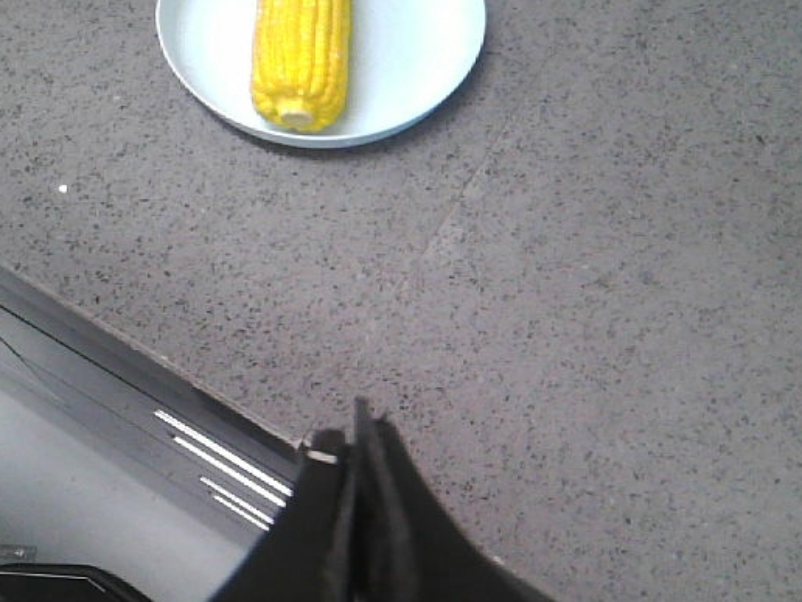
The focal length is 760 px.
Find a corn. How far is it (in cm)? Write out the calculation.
Pixel: (303, 13)
Endpoints: (257, 22), (350, 27)
Apparent size = √((350 - 257)² + (27 - 22)²) = 93 px
Actual size ≈ 4.8 cm
Depth = focal length × actual size / apparent size = 760 × 4.8 / 93 = 39.2 cm
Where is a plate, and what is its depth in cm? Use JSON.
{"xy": [417, 38], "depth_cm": 44.6}
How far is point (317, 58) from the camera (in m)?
0.382
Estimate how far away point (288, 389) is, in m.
0.350
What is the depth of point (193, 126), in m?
0.416
